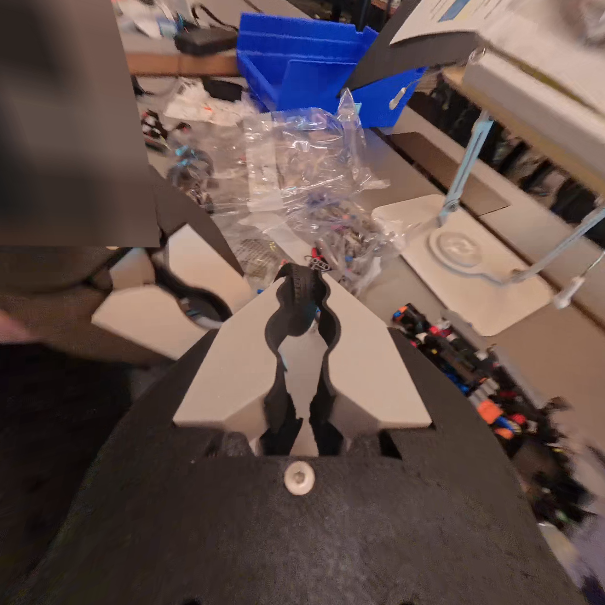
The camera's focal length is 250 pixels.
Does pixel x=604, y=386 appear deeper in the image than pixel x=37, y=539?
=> yes
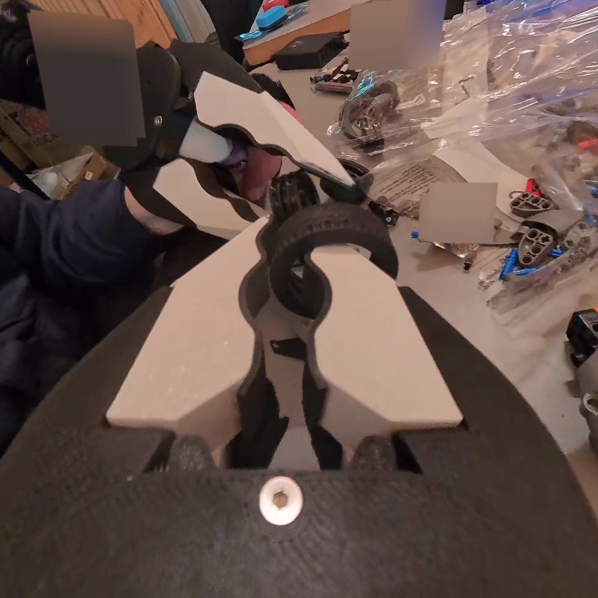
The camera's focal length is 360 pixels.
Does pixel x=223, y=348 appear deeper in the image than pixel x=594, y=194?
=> no
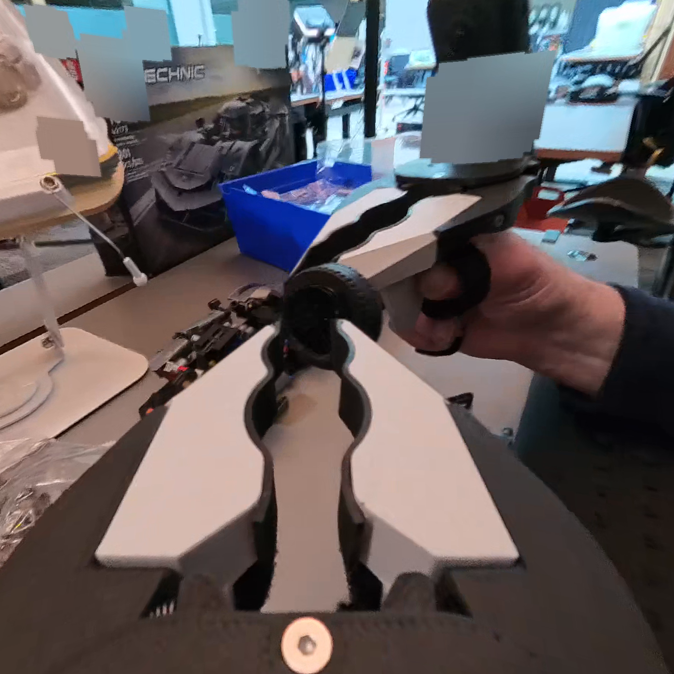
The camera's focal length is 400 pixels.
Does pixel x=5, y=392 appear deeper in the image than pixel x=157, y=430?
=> yes
